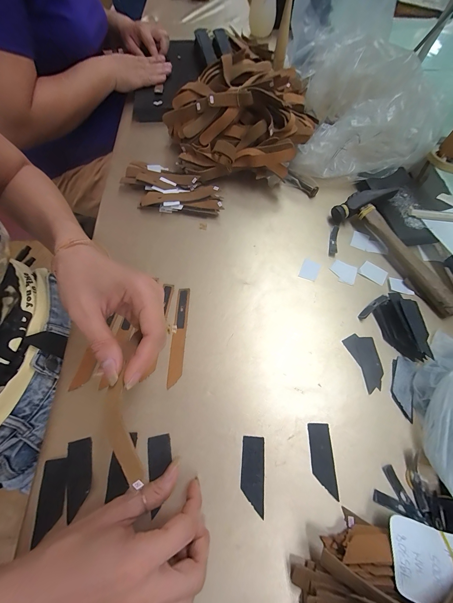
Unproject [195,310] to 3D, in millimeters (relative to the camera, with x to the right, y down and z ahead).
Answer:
(-42, 11, 317)

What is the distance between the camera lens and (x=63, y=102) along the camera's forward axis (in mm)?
437

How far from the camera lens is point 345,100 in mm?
388

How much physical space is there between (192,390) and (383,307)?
0.870 feet

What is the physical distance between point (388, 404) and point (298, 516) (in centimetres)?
15.1

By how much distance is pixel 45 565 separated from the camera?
0.545 feet

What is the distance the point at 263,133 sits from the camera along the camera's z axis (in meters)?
0.371

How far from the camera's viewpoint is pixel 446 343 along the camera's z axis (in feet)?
0.944

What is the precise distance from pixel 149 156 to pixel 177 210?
168 mm

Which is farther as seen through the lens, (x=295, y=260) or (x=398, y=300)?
(x=295, y=260)

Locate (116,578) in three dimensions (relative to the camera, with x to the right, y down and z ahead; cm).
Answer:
(-7.5, 18.8, 16.2)

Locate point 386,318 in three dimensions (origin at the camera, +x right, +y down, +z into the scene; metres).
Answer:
(0.204, 0.021, 0.303)

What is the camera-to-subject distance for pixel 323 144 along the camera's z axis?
371 mm

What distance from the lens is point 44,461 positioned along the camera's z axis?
239 mm

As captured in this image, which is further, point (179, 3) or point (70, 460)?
point (179, 3)

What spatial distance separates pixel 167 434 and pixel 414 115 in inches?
22.10

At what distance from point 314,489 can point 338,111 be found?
1.824ft

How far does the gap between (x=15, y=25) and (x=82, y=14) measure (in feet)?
0.459

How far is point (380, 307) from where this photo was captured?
1.026 feet

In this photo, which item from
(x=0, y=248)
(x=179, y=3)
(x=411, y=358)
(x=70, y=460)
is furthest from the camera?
(x=179, y=3)

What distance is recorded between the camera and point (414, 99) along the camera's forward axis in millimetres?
357

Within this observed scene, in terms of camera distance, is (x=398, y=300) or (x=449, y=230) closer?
(x=398, y=300)

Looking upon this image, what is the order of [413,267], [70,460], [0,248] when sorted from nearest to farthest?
[0,248], [70,460], [413,267]
